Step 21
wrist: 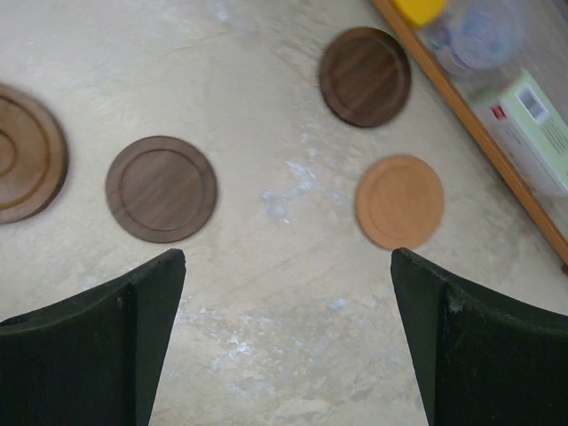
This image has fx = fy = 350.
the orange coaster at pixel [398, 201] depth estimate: 13.1 inches
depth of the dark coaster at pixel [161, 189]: 11.5 inches
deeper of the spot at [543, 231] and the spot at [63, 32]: the spot at [543, 231]
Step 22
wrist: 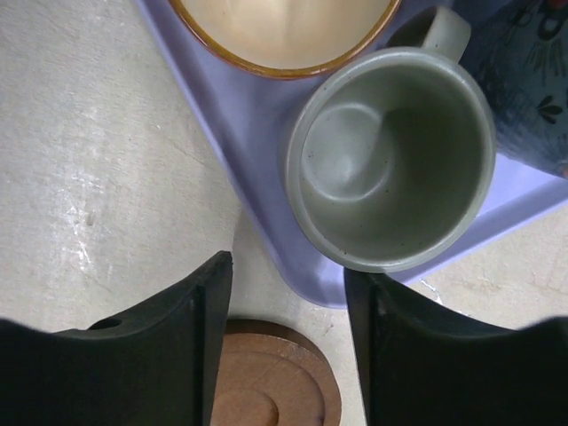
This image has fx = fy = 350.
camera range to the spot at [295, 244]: 6.5 inches
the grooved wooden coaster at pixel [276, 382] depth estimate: 6.9 inches
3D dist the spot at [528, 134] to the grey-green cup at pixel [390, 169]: 2.0 inches
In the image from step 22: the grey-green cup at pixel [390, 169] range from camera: 5.6 inches
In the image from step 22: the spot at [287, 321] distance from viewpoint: 6.9 inches
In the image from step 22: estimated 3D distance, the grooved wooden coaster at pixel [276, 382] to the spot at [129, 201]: 4.5 inches
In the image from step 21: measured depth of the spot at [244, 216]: 12.3 inches
